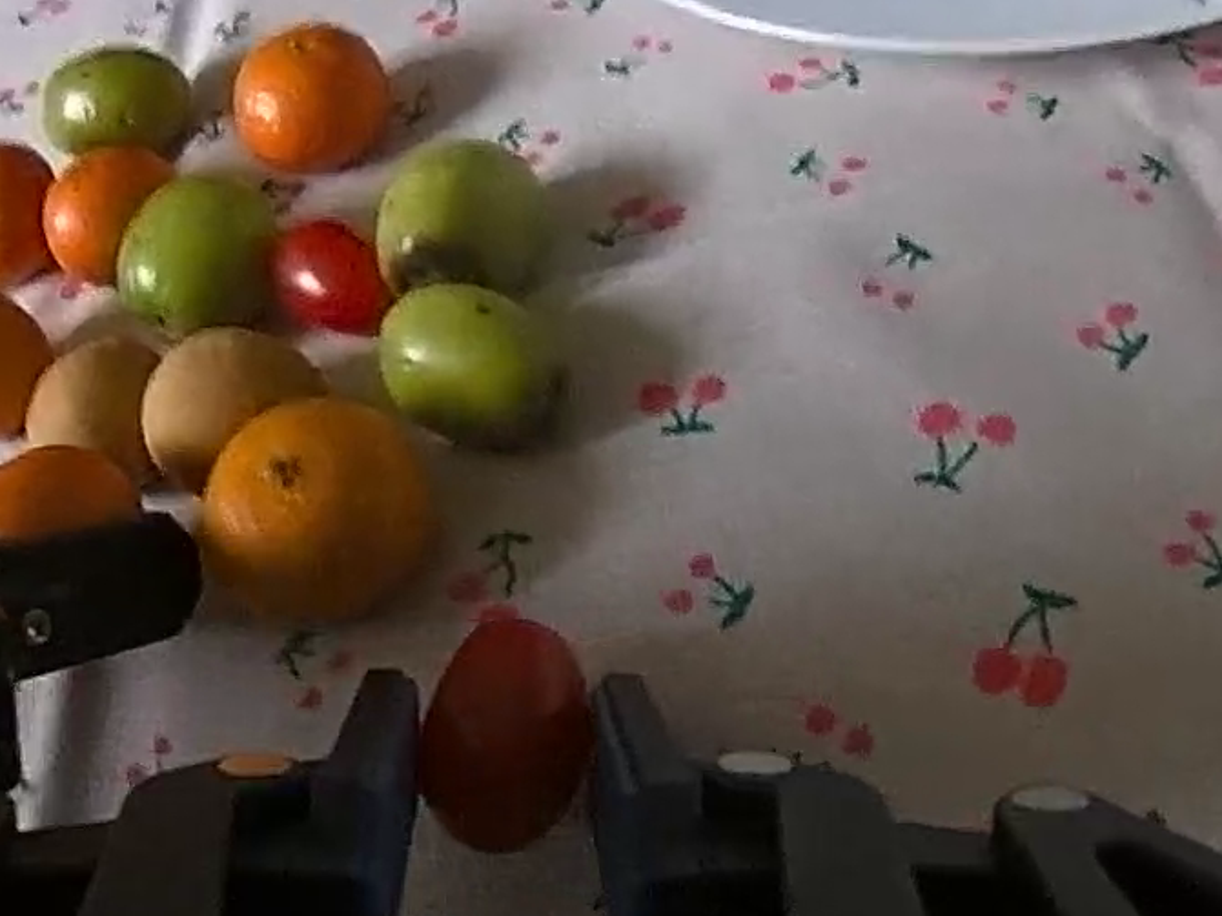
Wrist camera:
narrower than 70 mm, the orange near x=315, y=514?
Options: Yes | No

Yes

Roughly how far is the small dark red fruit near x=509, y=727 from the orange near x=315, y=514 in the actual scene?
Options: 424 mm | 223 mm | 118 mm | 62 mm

62 mm

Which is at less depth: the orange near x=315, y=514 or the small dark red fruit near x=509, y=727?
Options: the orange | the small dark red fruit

the small dark red fruit

